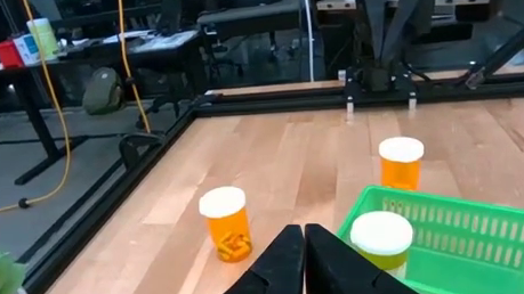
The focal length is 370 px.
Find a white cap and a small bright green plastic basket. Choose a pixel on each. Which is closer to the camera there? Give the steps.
White cap: pixel (383, 231), depth ≈ 28.3 cm
Small bright green plastic basket: pixel (486, 269), depth ≈ 32.0 cm
Compare the depths: 28.3 < 32.0
Answer: white cap
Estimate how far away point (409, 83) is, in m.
0.652
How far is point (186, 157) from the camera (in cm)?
60.1
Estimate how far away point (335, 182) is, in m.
0.475
